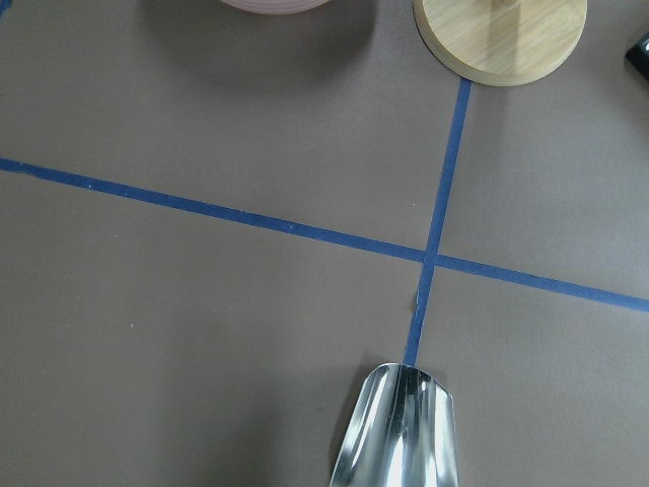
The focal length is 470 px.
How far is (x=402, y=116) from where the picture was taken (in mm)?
403

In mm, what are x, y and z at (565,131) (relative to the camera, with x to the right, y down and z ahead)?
(208, -96, 407)

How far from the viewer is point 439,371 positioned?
38.5cm

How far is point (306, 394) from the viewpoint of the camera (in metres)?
0.379

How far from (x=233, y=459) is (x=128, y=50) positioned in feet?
1.152

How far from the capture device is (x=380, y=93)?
40.4 cm

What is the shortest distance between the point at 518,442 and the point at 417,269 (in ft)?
0.533

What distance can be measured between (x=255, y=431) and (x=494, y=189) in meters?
0.282

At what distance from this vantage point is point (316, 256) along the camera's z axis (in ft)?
1.278

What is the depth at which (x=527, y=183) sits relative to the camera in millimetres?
401

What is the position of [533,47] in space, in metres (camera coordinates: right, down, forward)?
(0.178, -0.167, 0.400)

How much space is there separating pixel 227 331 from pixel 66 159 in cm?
19.6

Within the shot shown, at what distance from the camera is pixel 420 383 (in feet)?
1.224

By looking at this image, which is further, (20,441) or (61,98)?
(61,98)

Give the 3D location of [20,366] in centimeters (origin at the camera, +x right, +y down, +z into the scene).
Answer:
(-24.4, 10.0, 37.4)

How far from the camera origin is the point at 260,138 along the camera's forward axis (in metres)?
0.397

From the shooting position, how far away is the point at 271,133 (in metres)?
0.398

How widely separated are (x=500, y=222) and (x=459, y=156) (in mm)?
66

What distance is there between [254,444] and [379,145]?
0.266 meters
